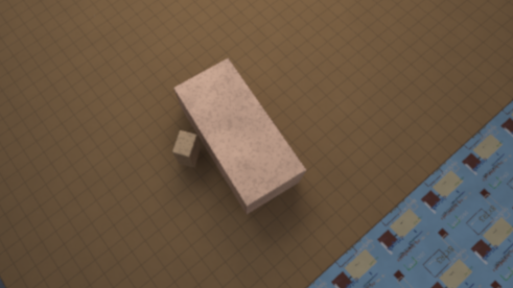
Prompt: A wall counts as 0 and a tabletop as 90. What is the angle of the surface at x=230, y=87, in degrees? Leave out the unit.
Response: 90

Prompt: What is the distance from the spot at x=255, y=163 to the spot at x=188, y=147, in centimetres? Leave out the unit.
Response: 8.9

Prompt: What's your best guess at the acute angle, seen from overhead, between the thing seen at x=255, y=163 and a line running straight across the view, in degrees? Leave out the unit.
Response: 58

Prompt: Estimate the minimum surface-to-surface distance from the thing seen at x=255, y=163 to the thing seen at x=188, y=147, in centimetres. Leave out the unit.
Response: 0.5

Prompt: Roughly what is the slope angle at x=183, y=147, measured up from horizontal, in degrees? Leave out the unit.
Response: 0

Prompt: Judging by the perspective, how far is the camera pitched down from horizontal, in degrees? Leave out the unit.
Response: 71

